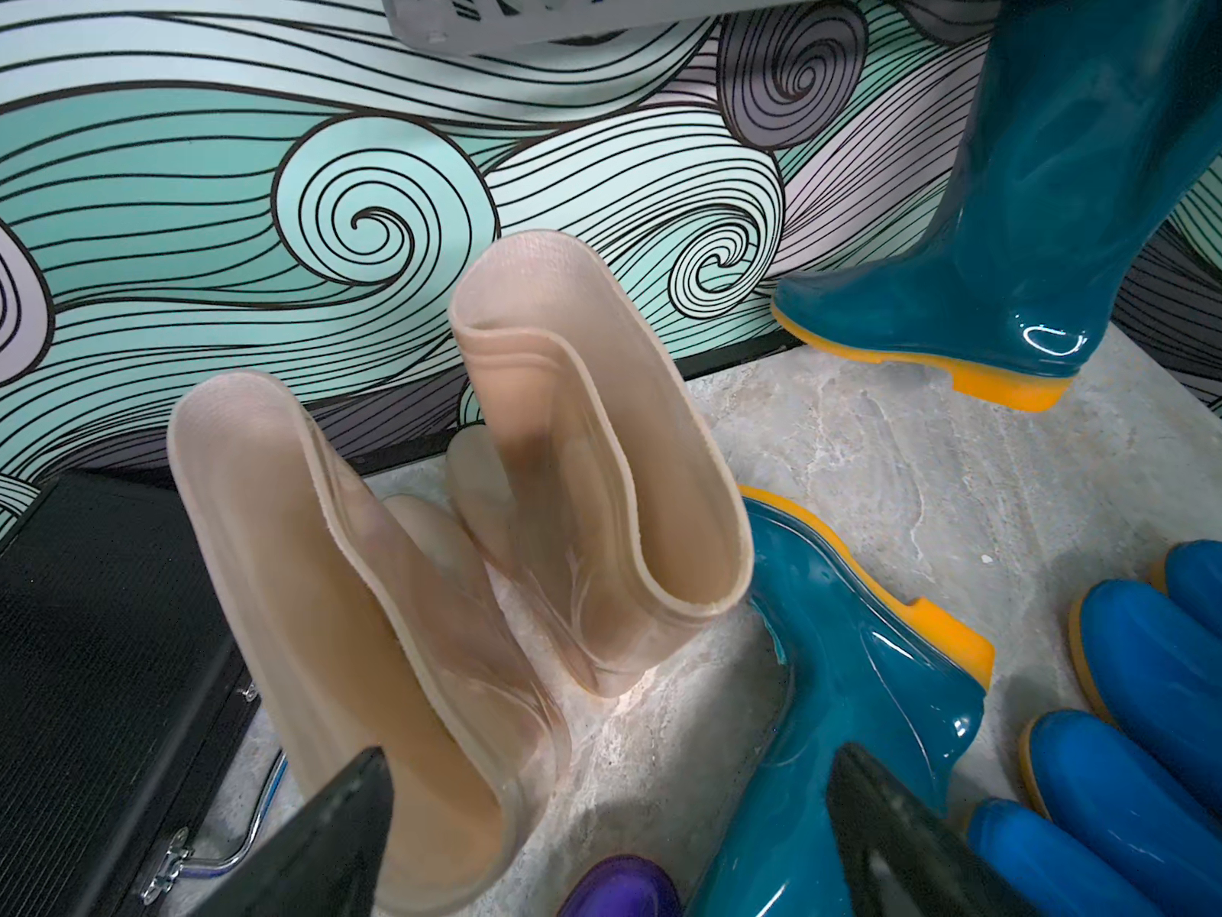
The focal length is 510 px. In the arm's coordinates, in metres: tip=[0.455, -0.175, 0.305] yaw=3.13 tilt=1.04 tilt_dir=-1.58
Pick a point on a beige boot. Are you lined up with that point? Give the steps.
Beige boot: pixel (547, 345)
Going straight down, the gripper lands at: (617, 803)
Offset right in the picture ≈ -0.022 m
Offset up in the picture ≈ 0.124 m
Picture right, in the arm's axes = (cos(yaw), sin(yaw)) = (cos(3.13), sin(3.13)) = (-1.000, 0.012)
Picture up, in the arm's axes = (-sin(yaw), cos(yaw)) = (-0.012, -1.000)
Move = offset right × picture right + offset up × picture up = -0.022 × (-1.000, 0.012) + 0.124 × (-0.012, -1.000) = (0.021, -0.124) m
Target = tip + move = (0.455, -0.175) + (0.021, -0.124) = (0.476, -0.299) m
Length of the move = √(0.021² + (-0.124)²) = 0.126 m
Lined up (within 0.02 m)? 0.126 ≥ 0.02, so no
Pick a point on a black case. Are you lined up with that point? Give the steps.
Black case: pixel (68, 708)
Going straight down, the gripper lands at: (617, 803)
Offset right in the picture ≈ -0.340 m
Offset up in the picture ≈ 0.046 m
Picture right, in the arm's axes = (cos(yaw), sin(yaw)) = (cos(3.13), sin(3.13)) = (-1.000, 0.012)
Picture up, in the arm's axes = (-sin(yaw), cos(yaw)) = (-0.012, -1.000)
Move = offset right × picture right + offset up × picture up = -0.340 × (-1.000, 0.012) + 0.046 × (-0.012, -1.000) = (0.339, -0.050) m
Target = tip + move = (0.455, -0.175) + (0.339, -0.050) = (0.794, -0.225) m
Length of the move = √(0.339² + (-0.050)²) = 0.343 m
Lined up (within 0.02 m)? 0.343 ≥ 0.02, so no
